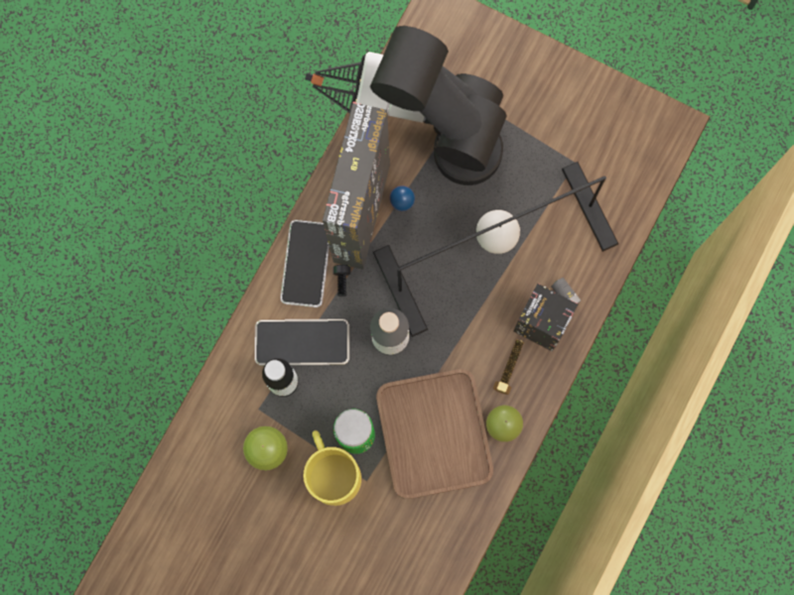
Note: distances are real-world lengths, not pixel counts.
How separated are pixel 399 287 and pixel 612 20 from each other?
4.224 ft

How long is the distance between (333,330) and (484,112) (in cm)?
44.1

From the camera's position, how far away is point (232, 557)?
7.263 feet

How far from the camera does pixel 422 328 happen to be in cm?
227.1

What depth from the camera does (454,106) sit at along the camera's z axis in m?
2.113

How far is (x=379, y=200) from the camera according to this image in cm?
229.7

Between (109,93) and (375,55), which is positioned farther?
(109,93)

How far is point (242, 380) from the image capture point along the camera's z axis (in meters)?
2.269

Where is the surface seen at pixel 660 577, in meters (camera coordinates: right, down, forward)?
(0.580, 0.617, 2.985)

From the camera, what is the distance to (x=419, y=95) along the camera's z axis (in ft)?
6.614

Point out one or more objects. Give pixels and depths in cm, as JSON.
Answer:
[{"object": "bolt", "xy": [341, 278], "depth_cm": 227.8}]

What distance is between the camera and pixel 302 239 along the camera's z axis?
2306 millimetres

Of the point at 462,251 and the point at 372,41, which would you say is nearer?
the point at 462,251

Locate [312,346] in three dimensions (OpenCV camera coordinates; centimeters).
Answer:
(-14.2, 8.2, 227.1)

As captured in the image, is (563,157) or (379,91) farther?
(563,157)

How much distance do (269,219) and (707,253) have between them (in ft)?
3.287

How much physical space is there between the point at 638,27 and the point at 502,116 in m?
1.150

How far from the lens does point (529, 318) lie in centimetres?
216.2
